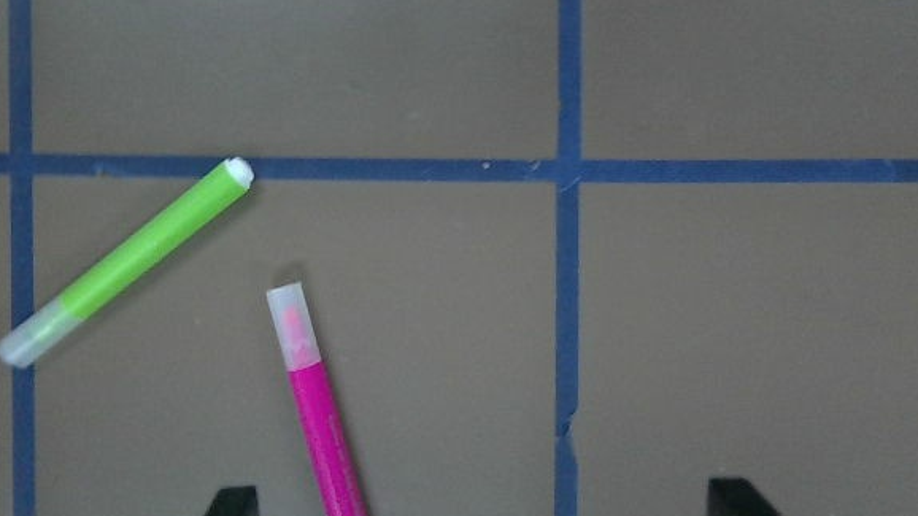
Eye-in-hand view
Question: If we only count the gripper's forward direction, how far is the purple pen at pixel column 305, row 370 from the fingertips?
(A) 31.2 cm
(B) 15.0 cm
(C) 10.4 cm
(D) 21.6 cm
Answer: B

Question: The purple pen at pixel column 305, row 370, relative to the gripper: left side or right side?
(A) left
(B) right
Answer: A

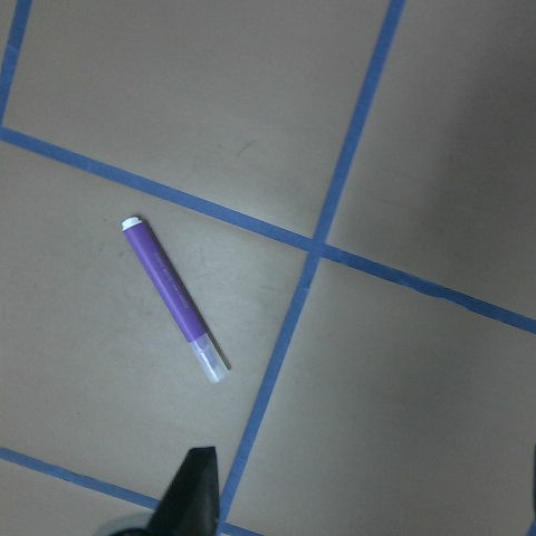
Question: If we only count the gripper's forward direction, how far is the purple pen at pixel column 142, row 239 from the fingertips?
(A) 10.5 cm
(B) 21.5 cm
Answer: B

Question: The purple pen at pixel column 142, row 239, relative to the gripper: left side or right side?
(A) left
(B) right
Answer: A

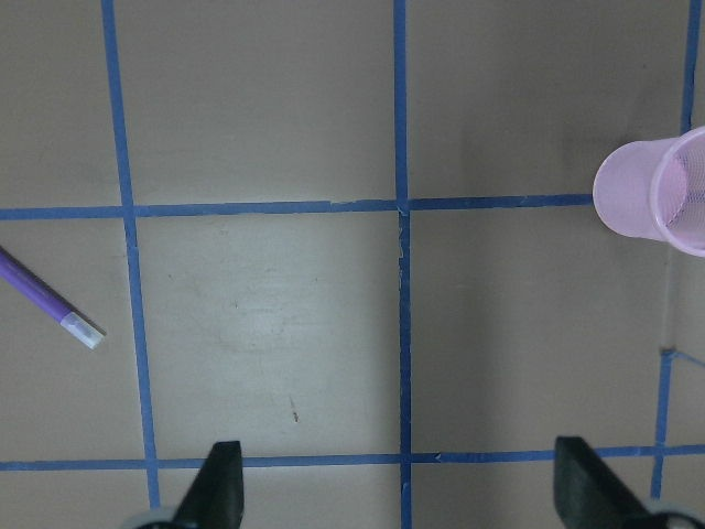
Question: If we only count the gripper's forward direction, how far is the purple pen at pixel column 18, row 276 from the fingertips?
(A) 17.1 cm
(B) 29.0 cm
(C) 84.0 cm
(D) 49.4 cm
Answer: B

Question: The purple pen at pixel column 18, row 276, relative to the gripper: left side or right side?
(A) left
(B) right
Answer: A

